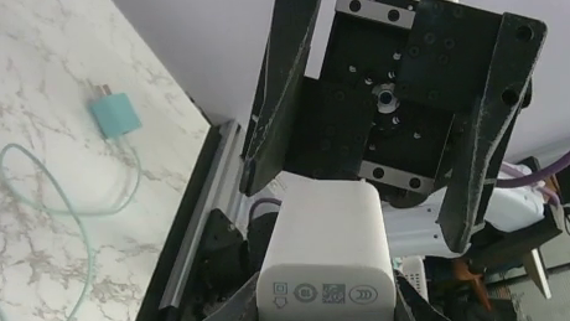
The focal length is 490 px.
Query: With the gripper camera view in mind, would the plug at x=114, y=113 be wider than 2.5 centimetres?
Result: Yes
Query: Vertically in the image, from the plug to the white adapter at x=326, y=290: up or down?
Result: down
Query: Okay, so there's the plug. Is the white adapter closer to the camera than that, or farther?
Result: closer
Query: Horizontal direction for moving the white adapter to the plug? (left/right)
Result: left
